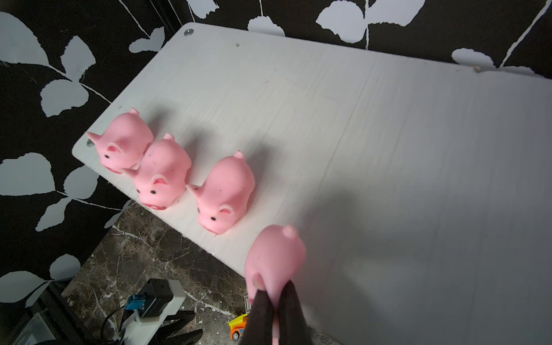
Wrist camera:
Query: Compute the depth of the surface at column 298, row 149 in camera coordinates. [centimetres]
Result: About 14.5 centimetres.
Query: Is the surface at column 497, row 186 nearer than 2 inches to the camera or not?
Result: No.
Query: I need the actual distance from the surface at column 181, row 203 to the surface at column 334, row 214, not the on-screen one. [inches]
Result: About 4.3 inches.
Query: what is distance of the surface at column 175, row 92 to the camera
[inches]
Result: About 7.8 inches.
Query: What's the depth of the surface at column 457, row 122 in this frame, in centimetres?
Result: About 13.1 centimetres.
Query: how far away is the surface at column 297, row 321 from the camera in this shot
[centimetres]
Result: About 6.5 centimetres.
